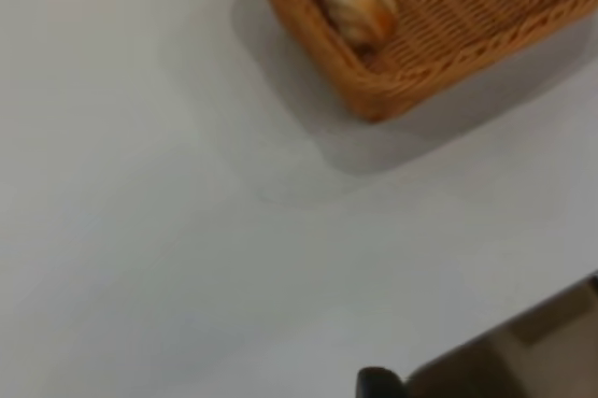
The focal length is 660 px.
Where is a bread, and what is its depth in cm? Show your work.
Pixel: (367, 22)
Opposite edges: (336, 25), (396, 25)
Apparent size = 396 - 336 = 60 px
Physical size ~ 4.5 cm
Distance from the camera = focal length * physical size / apparent size = 660 * 4.5 / 60 = 49.5 cm
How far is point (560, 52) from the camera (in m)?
0.51
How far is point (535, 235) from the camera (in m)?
0.46
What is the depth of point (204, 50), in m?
0.53
